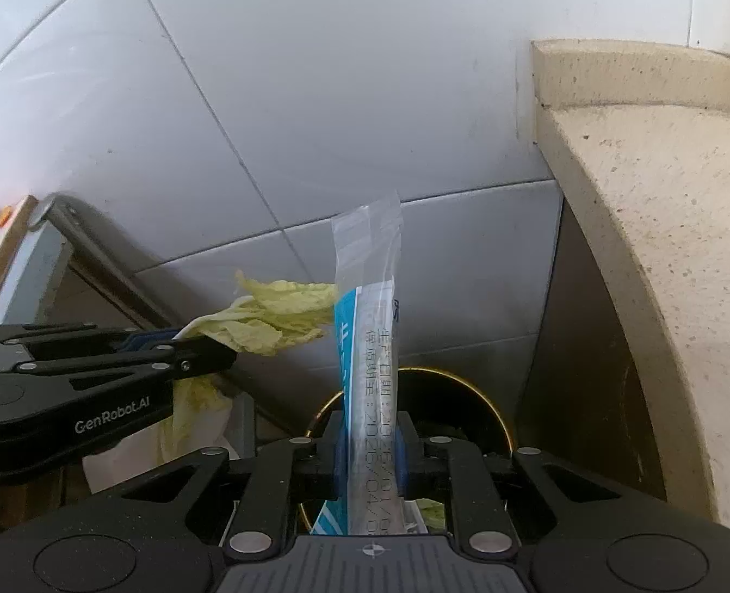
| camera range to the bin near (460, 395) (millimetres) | 423 |
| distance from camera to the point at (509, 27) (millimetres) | 190 |
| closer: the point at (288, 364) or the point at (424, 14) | point at (424, 14) |
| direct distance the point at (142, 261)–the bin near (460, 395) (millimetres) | 355 |
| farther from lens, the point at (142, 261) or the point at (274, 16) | point at (142, 261) |
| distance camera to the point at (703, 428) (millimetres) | 100 |
